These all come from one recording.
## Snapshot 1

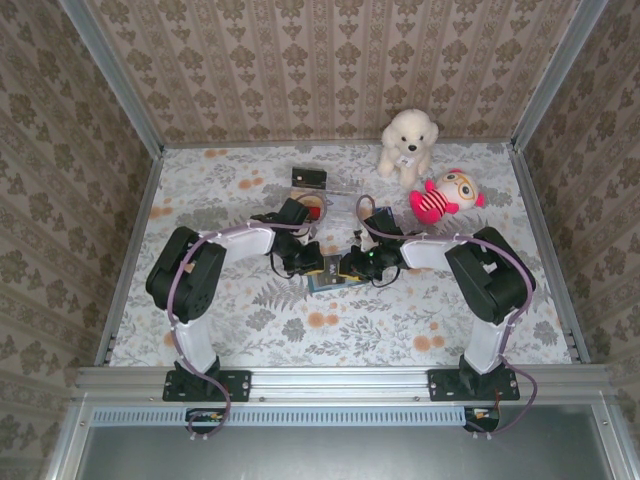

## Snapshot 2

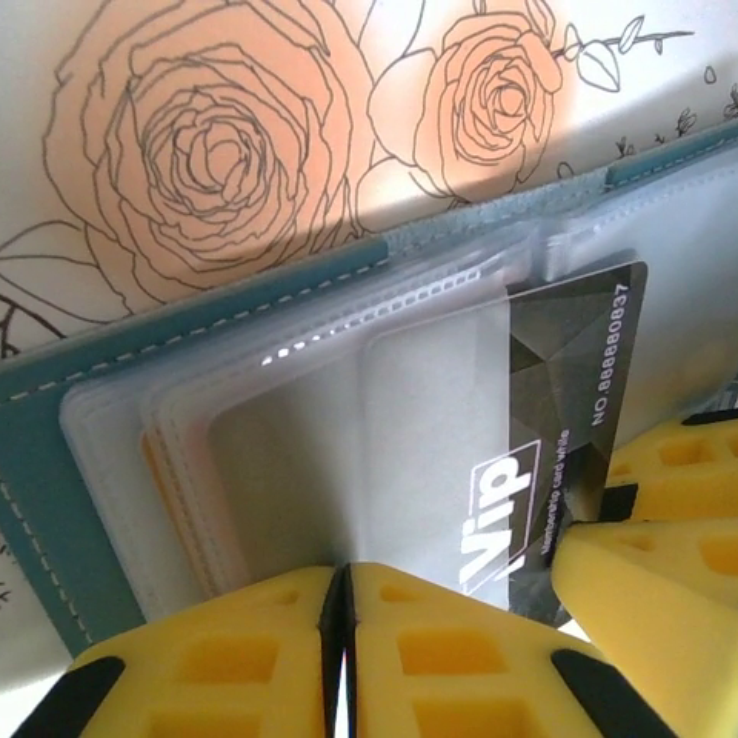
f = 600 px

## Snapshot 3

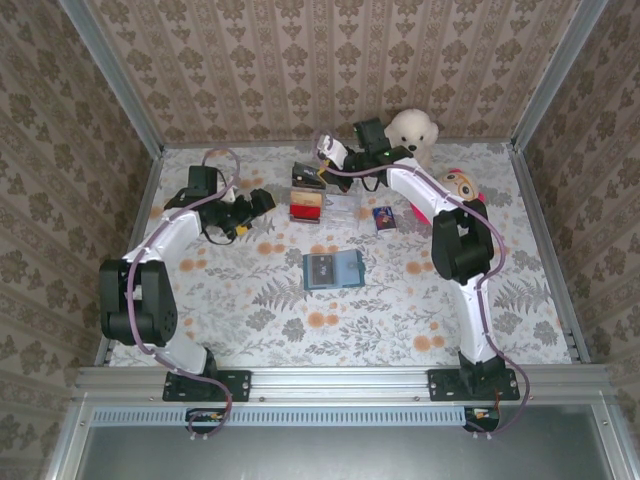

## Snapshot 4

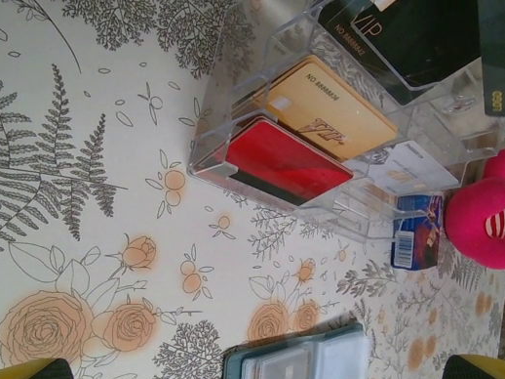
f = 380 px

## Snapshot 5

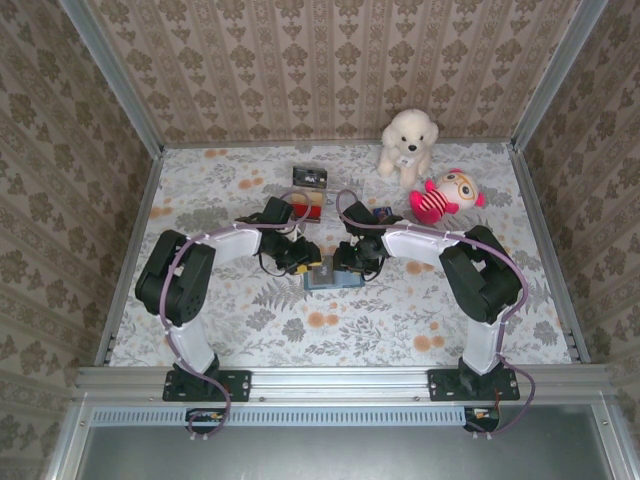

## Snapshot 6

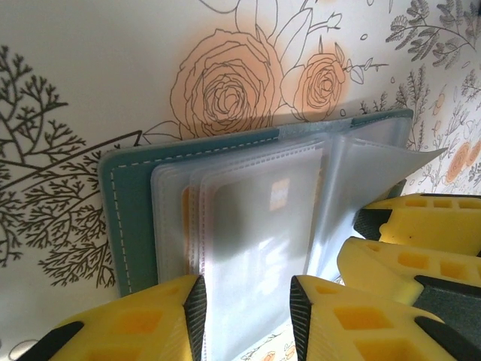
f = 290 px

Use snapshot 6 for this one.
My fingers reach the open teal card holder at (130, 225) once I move 0.033 m left, 0.026 m up and 0.003 m back.
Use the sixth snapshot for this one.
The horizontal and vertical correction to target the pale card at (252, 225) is 0.001 m right and 0.015 m up.
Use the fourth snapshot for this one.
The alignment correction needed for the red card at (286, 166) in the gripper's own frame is 0.018 m right and 0.012 m up.
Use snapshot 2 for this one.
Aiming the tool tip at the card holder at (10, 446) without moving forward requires 0.038 m left and 0.034 m up.
